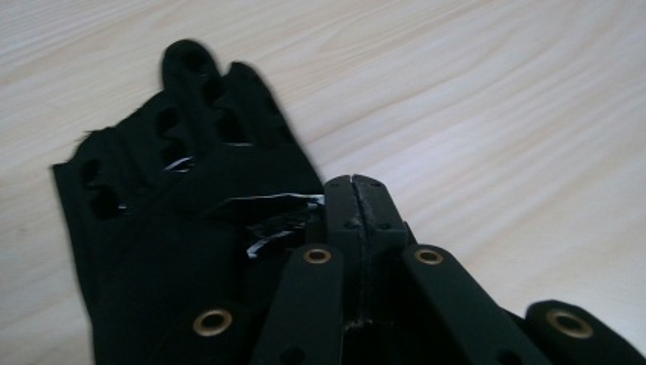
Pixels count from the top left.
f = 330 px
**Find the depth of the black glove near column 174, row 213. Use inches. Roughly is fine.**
The depth is 5 inches.

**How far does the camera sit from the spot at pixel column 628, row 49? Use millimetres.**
It's about 185 millimetres away.

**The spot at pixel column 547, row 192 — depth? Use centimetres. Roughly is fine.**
Close to 15 centimetres.

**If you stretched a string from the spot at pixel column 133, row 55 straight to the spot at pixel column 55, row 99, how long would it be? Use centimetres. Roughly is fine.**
4 centimetres

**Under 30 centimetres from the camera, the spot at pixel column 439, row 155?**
Yes

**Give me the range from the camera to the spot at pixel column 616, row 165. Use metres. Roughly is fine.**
It's roughly 0.15 metres from the lens.

